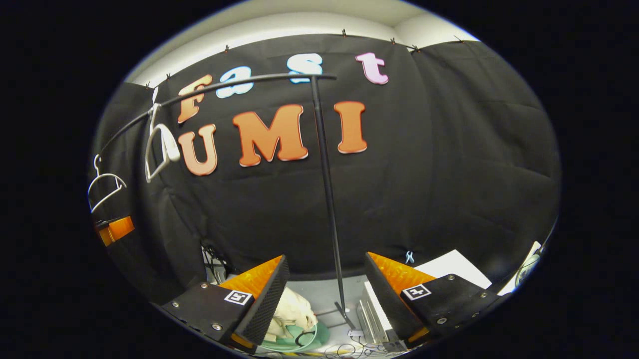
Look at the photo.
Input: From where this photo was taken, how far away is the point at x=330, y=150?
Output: Depth: 31.6 inches.
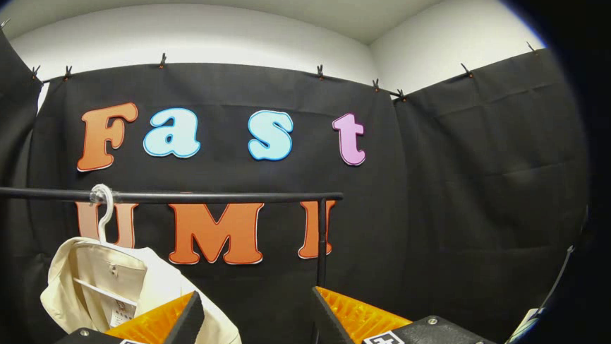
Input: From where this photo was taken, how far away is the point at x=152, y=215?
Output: Depth: 27.2 inches.
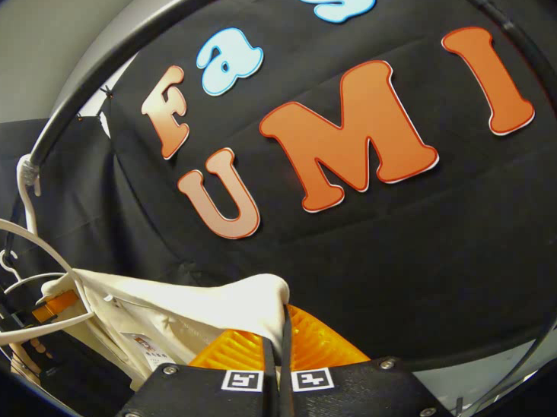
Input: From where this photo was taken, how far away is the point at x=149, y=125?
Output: Depth: 33.9 inches.
